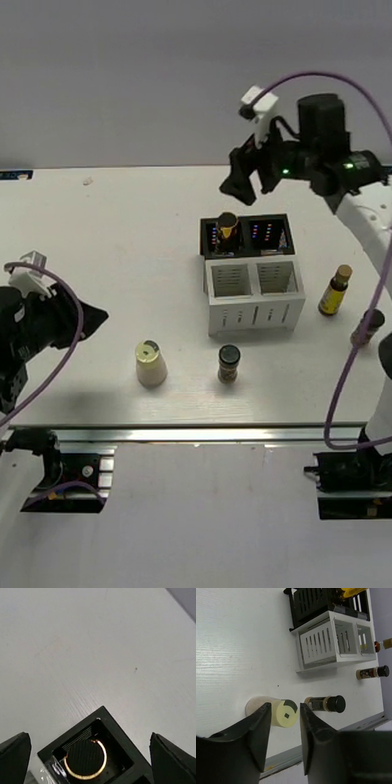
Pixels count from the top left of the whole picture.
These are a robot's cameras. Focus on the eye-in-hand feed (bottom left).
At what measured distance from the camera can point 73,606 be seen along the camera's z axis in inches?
22.06

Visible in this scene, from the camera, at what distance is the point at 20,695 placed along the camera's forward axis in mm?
485

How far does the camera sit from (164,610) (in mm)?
562

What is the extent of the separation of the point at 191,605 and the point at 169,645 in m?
0.096

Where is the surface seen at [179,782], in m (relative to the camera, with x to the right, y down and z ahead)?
(0.031, 0.037, 0.093)

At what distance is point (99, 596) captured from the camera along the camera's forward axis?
1.873 feet

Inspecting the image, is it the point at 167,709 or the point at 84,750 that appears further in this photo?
the point at 167,709

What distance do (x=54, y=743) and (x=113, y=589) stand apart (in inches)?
15.43

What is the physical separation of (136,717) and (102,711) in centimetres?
15.0

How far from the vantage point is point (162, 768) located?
0.120 metres

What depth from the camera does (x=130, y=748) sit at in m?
0.323

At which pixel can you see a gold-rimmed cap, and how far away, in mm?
(86, 759), 255 mm

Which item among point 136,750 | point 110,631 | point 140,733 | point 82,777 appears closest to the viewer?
point 82,777

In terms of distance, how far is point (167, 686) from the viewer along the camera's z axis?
0.498 m

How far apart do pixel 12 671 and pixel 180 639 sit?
345 millimetres

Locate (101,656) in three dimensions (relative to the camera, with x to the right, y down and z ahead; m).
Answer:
(0.007, -0.058, 0.519)

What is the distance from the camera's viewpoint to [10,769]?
11.5 centimetres

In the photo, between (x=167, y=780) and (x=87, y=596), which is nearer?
(x=167, y=780)
